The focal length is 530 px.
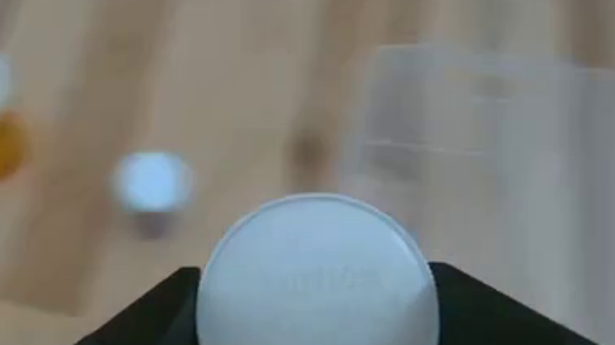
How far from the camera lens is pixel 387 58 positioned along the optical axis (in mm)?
354

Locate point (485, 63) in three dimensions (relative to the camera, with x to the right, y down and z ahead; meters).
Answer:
(0.115, -0.071, 0.373)

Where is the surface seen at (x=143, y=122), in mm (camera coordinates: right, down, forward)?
(-92, -28, 295)

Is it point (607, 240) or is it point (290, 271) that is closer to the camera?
point (290, 271)

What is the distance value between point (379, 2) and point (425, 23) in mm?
34

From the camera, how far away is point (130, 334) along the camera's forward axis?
7.4 cm

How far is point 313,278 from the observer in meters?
0.099

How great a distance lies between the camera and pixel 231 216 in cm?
28.8

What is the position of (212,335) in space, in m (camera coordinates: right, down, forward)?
(-0.017, 0.029, 0.094)

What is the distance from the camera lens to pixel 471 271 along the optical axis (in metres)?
0.313

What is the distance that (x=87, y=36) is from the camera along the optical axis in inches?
12.03

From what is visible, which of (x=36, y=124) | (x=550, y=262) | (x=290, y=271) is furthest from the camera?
(x=550, y=262)

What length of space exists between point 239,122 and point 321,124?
49 millimetres

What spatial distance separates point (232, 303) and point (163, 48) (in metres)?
0.251

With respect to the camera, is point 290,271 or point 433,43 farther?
point 433,43

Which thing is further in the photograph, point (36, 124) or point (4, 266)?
point (36, 124)

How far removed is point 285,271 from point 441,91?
28.0cm

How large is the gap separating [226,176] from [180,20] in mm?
105

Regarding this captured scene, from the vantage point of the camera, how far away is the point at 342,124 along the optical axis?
32.8 cm

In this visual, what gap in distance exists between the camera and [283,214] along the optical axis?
101 millimetres

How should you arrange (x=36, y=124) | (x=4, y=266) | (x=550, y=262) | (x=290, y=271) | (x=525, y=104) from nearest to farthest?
(x=290, y=271) < (x=4, y=266) < (x=36, y=124) < (x=550, y=262) < (x=525, y=104)

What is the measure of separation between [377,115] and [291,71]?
5.8 centimetres

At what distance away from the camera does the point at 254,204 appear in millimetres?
294
